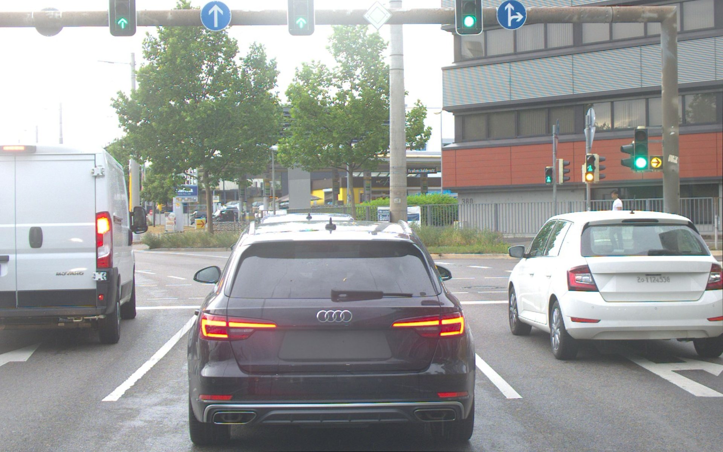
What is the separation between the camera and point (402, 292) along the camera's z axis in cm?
731

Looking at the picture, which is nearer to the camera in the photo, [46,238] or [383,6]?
[46,238]

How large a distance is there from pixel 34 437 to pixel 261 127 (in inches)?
1873

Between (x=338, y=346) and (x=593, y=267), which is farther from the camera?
(x=593, y=267)

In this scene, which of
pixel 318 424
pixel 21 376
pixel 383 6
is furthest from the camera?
pixel 383 6

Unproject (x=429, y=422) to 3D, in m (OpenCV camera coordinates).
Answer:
(0.40, 1.13, 7.32)

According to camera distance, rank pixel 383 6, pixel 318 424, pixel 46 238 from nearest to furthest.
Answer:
pixel 318 424
pixel 46 238
pixel 383 6

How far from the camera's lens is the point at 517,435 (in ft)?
27.5

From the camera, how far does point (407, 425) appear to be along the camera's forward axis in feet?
23.8

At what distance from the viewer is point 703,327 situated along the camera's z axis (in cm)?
1215

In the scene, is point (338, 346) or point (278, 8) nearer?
point (338, 346)

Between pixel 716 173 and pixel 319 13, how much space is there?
3316 cm

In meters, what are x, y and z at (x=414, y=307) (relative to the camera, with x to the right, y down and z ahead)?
(0.32, 0.49, 7.44)

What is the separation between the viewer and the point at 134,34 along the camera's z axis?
24.8 m

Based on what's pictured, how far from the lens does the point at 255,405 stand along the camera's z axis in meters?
7.29

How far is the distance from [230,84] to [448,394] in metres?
50.2

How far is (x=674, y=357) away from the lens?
40.1 ft

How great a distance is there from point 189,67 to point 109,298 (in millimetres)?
44048

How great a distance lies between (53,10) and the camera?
2534 centimetres

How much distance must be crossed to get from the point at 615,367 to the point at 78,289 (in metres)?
5.68

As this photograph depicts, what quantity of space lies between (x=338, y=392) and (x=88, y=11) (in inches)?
754

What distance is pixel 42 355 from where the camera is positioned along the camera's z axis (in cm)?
1377

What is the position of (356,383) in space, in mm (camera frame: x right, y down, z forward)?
(-18, 909, 7287)
